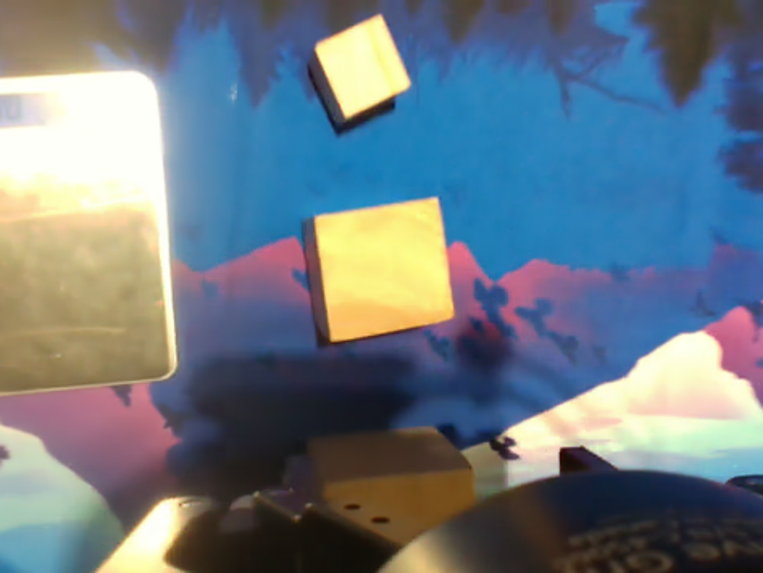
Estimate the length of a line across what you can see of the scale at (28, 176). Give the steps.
Real size ≈ 12.5 cm
Opposite edges: (17, 80), (43, 389)
Size in the image = √((43 - 17)² + (389 - 80)²) = 310 px
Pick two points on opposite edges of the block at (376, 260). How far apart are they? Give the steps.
Real size ≈ 4.7 cm
Opposite edges: (369, 209), (388, 332)
Size in the image = √((388 - 369)² + (332 - 209)²) = 124 px
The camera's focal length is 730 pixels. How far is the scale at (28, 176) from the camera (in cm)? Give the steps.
Distance = focal length · real size / size in the image = 730 · 12.5 / 310 = 29.4 cm
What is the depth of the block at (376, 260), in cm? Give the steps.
Distance = focal length · real size / size in the image = 730 · 4.7 / 124 = 27.7 cm
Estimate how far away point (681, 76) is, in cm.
33.7
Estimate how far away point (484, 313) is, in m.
0.335
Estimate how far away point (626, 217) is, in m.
0.340
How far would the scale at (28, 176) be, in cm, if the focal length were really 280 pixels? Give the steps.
Distance = focal length · real size / size in the image = 280 · 12.5 / 310 = 11.3 cm
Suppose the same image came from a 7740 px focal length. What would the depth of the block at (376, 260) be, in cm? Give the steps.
Distance = focal length · real size / size in the image = 7740 · 4.7 / 124 = 293.4 cm
